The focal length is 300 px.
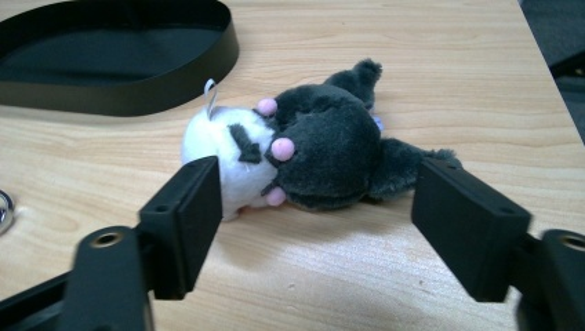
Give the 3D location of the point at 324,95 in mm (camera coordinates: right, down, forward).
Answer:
(17, -35, 147)

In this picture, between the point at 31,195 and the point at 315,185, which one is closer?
the point at 315,185

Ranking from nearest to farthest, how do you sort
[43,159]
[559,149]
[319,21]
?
[559,149] < [43,159] < [319,21]

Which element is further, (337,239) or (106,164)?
(106,164)

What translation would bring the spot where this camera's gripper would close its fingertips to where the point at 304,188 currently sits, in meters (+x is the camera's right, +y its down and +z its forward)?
(-0.003, 0.002, 0.029)

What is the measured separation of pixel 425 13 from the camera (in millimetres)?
285

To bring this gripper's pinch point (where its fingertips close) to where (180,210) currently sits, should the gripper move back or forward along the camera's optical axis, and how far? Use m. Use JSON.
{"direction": "back", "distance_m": 0.041}

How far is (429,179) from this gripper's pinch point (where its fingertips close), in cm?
4.0

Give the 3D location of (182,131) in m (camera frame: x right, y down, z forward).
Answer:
(-0.080, -0.026, 0.222)

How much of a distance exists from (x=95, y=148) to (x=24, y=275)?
95 mm

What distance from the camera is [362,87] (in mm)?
181

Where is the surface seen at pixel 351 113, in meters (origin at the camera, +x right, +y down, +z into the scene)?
(0.028, -0.024, 0.139)

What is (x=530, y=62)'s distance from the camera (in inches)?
8.63

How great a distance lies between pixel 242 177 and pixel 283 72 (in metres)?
0.145

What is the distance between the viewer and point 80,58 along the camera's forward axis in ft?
1.042

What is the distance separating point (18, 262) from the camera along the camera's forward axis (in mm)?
168

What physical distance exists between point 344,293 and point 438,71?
7.17 inches

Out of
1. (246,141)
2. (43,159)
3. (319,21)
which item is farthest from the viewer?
(319,21)

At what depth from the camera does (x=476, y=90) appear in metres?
0.207

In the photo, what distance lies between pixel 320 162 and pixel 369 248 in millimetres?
50

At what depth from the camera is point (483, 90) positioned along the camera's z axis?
20.6cm

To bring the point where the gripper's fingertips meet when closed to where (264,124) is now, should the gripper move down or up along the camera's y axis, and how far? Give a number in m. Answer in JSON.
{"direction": "up", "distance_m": 0.028}

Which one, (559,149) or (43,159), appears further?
(43,159)

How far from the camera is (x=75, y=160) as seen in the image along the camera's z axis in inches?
8.55

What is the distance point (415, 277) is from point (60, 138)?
0.271m

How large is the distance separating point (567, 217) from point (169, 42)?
0.350 metres

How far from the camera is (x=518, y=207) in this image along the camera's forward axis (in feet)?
0.229
